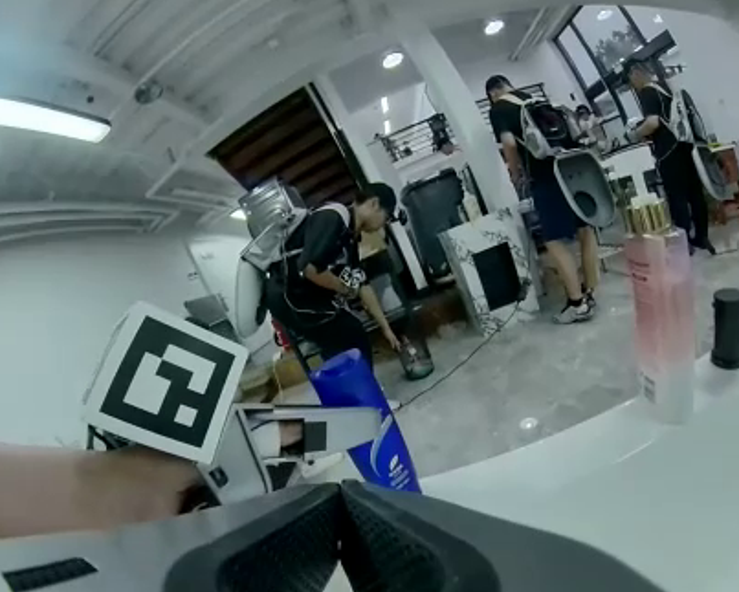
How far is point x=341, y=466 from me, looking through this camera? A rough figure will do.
Looking through the camera, point x=341, y=466 is about 1.1 m away.
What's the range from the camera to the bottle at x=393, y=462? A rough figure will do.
The distance from the camera to the bottle at x=393, y=462 is 0.2 m.
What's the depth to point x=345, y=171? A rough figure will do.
The image puts point x=345, y=171 at a depth of 3.6 m.
